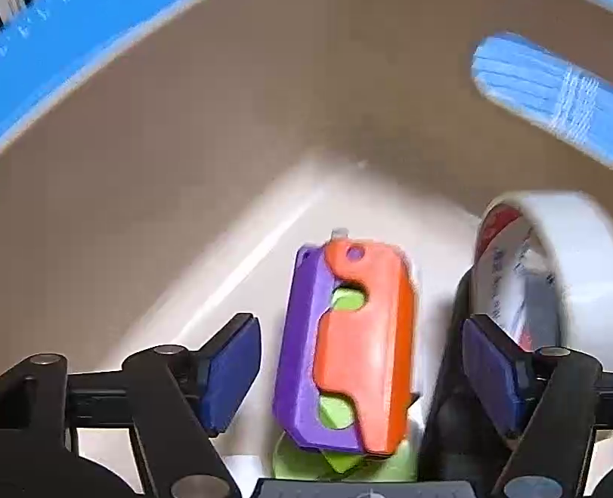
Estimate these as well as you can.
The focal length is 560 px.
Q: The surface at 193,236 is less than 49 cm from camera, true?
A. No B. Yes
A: B. Yes
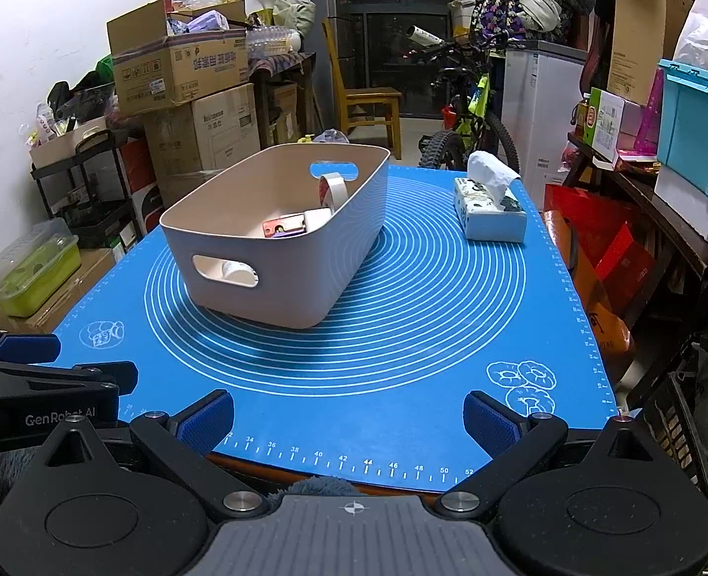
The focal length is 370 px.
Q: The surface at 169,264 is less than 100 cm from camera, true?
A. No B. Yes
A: B. Yes
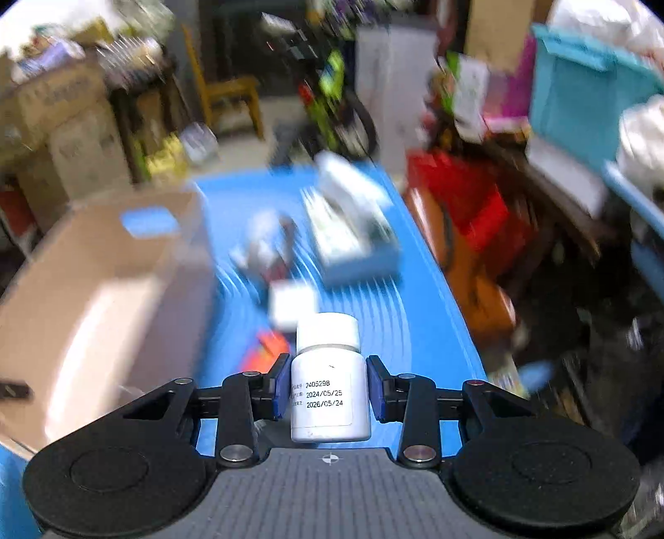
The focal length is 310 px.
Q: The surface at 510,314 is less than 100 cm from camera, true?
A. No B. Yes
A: B. Yes
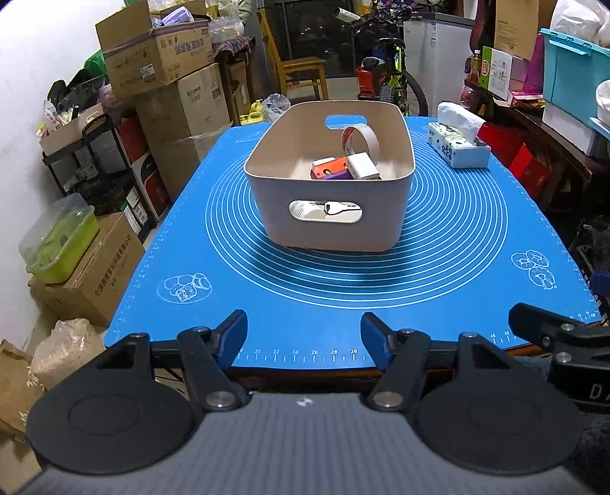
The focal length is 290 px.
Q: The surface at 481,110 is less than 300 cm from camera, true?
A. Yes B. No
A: A. Yes
